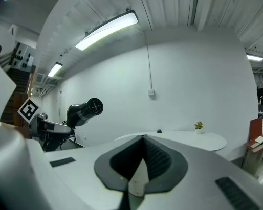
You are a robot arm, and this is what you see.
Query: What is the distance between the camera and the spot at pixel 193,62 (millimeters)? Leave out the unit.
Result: 791
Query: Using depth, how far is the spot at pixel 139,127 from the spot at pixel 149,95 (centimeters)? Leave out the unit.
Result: 49.7
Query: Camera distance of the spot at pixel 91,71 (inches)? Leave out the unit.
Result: 65.5
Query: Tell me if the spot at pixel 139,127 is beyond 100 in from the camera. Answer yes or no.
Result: No.
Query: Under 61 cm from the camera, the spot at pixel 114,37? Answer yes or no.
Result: No.
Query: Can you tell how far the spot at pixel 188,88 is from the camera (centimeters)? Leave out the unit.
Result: 84.9
